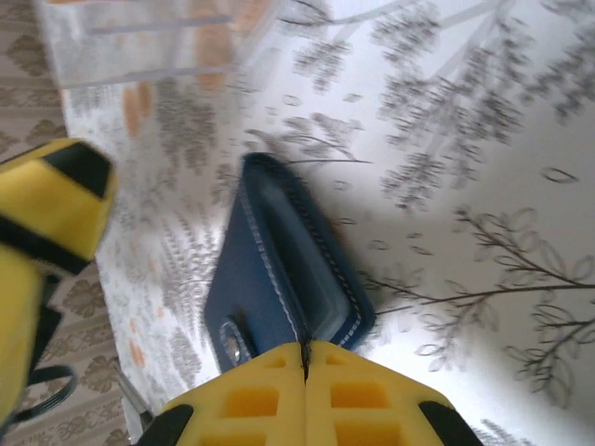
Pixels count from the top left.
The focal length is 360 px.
How far are pixel (503,210) and pixel (200,268) from each other? [centimeters]

19 centimeters

Along the viewing direction, how far away is pixel (319,367)? [centimeters]

8 centimeters

I want to know how far pixel (503,210) is from the camera. [centimeters]

8 centimeters

Find out if pixel (335,331) is farther than 8 centimeters from the camera

yes

Tell me whether pixel (200,268) is closer to the camera than pixel (416,385).

no

does pixel (24,237) sit closer to the lens than pixel (404,13) does

no

